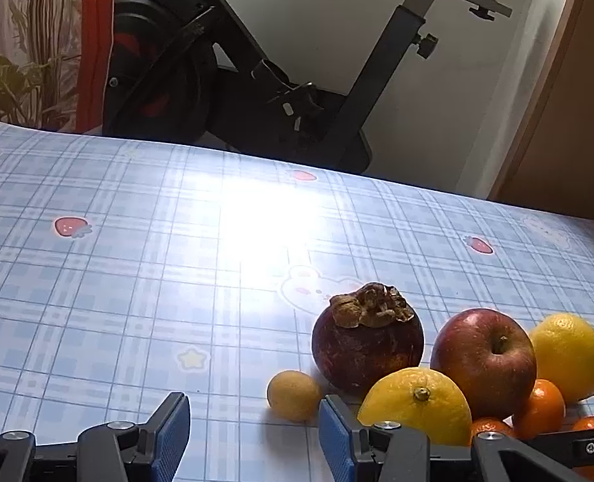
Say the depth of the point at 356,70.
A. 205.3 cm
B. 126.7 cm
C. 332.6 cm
B
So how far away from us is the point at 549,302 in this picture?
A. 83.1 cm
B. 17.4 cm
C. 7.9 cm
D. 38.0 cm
D
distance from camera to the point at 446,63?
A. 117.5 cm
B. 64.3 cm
A
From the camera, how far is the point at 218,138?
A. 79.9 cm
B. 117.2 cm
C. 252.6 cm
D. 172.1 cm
B
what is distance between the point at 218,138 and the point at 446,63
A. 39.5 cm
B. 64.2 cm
B
